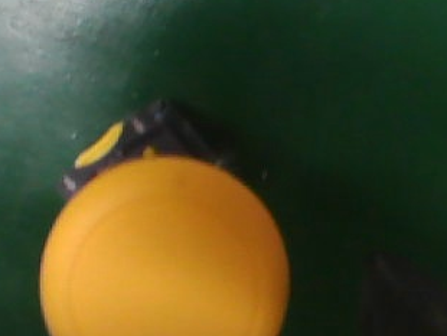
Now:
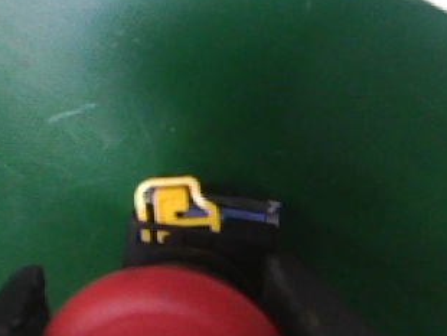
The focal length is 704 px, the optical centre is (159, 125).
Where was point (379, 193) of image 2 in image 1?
[346, 113]
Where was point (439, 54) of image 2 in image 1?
out of view
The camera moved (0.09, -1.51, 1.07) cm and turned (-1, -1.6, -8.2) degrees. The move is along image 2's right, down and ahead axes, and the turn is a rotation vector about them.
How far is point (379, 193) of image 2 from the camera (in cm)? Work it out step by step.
Same point in image 1: (346, 113)
Lens distortion: small
With the camera's turn undone = (346, 113) rotated by (1, 1.6, 8.2) degrees = (368, 129)
Shift in y = 129 - 193 = -64 px
Pixels from centre = 129 - 125 = 4 px
Depth = (focal length * move down - pixels from centre * move ahead) / shift = (704 * (-1.51) - 4 * 1.07) / (-64) = (-1063.04 - 4.28) / (-64) = -1067.32 / (-64) = 16.7 cm
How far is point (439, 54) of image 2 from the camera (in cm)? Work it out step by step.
Same point in image 1: out of view, so can't triangulate
Depth ~ 15.9 cm
